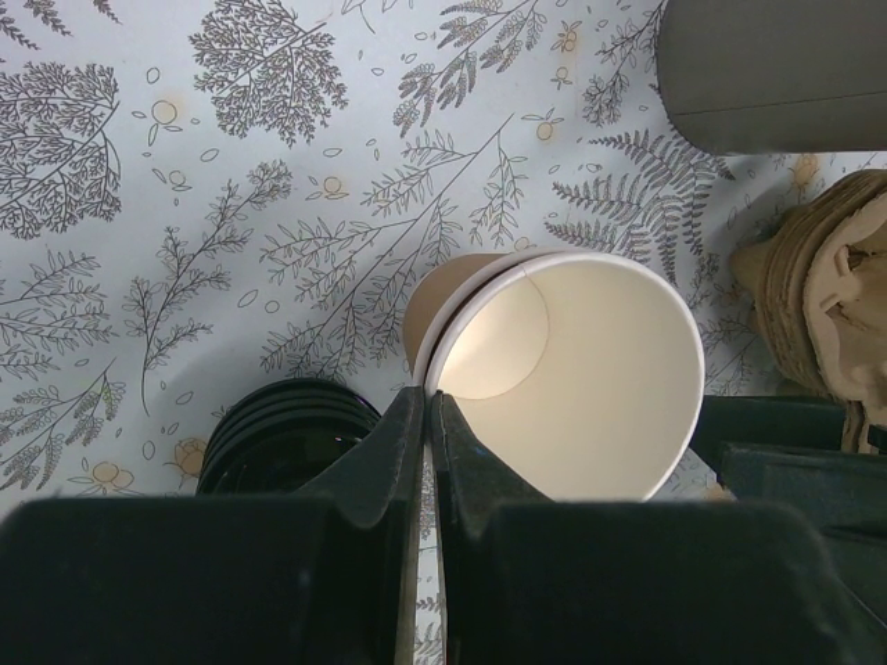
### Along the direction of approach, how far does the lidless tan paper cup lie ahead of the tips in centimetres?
about 4.6 cm

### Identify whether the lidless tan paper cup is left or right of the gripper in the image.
right

